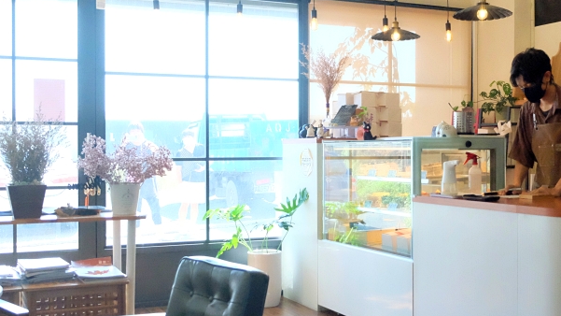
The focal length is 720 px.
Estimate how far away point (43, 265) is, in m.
3.767
